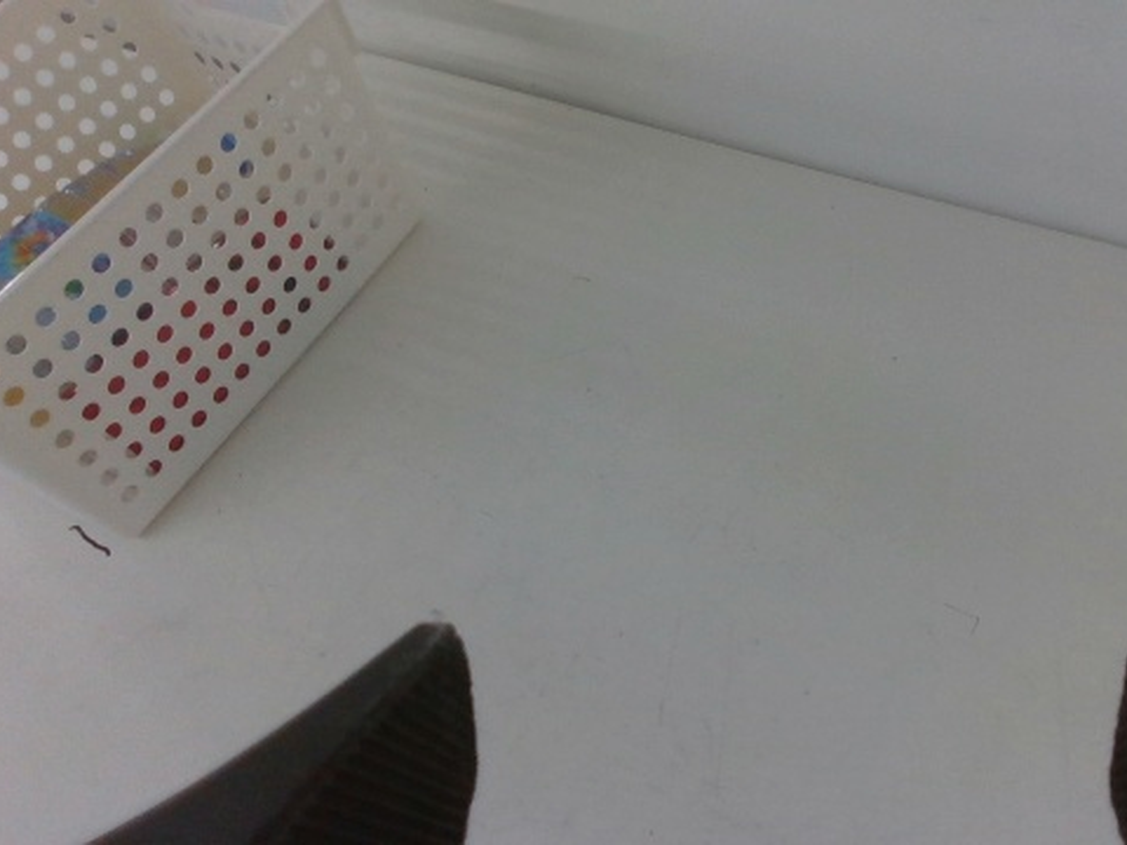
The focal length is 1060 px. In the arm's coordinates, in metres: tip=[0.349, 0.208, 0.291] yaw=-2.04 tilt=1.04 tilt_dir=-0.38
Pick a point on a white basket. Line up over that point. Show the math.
White basket: at (156, 320)
Spot straight below the gripper: below the picture
Gap right in the picture ≈ -0.290 m
Gap up in the picture ≈ 0.279 m
Picture right, in the arm's axes = (cos(yaw), sin(yaw)) = (cos(-2.04), sin(-2.04)) = (-0.452, -0.892)
Picture up, in the arm's axes = (-sin(yaw), cos(yaw)) = (0.892, -0.452)
Move = gap right * picture right + gap up * picture up = -0.290 * (-0.452, -0.892) + 0.279 * (0.892, -0.452) = (0.380, 0.133) m
Target = tip + move = (0.349, 0.208) + (0.380, 0.133) = (0.729, 0.341) m
Distance to move = sqrt(0.380^2 + 0.133^2) = 0.403 m
Lined up to begin with (within 0.02 m)? 0.403 >= 0.02, so no
